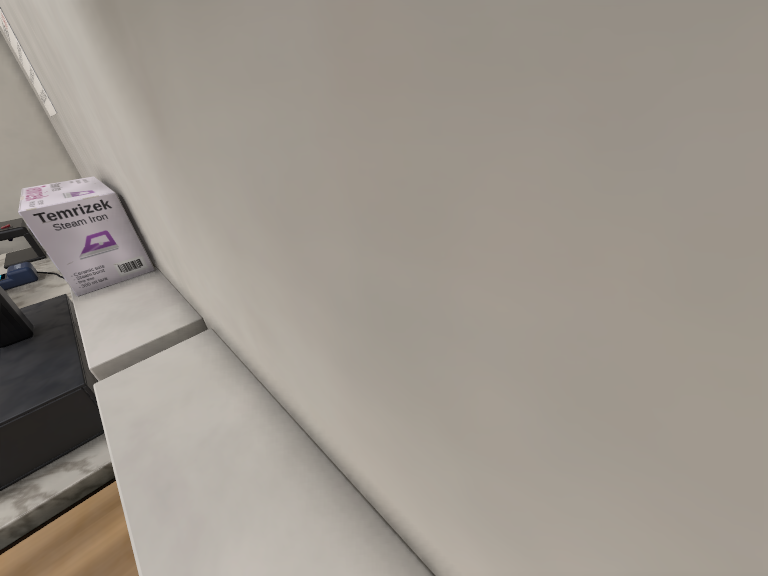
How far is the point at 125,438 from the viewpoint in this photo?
0.329 metres

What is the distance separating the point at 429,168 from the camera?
8.3 cm

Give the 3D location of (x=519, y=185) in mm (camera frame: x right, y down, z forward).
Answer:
(30, -22, 68)

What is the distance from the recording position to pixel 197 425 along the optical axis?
337mm

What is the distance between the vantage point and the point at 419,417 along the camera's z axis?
142 mm

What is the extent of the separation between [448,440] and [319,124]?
0.437ft

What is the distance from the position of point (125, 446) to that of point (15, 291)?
1.174m

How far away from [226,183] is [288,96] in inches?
3.93

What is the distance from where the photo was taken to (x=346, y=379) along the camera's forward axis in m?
0.186

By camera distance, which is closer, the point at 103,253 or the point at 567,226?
the point at 567,226

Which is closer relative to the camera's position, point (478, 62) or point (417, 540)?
point (478, 62)

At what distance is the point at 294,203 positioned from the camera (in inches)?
5.58

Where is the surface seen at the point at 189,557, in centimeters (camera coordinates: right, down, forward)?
(-14.8, 20.5, 23.7)

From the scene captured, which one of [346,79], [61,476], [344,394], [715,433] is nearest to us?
[715,433]

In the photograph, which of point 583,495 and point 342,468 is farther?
point 342,468

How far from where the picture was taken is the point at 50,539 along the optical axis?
40.0 cm

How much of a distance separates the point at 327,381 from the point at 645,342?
181 millimetres

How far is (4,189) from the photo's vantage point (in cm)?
130.7

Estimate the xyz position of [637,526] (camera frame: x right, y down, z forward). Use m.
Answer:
(0.068, 0.064, 0.083)

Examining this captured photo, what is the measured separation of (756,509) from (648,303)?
47mm

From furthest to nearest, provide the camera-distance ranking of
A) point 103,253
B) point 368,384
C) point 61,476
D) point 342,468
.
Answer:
point 103,253
point 61,476
point 342,468
point 368,384

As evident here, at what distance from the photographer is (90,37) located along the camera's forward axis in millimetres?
275

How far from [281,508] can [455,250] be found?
0.924 feet
